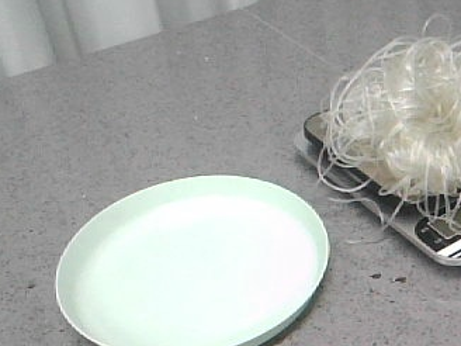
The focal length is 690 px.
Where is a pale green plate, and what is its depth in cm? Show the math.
Location: (189, 273)
Opposite edges: (58, 270), (323, 270)
Apparent span = 323 - 58 = 265 px
Actual span ≈ 17.8 cm
Distance from the camera = focal length × actual span / apparent span = 690 × 17.8 / 265 = 46.3 cm
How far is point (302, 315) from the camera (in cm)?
44.9
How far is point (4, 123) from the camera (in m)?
0.66
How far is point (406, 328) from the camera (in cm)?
43.7
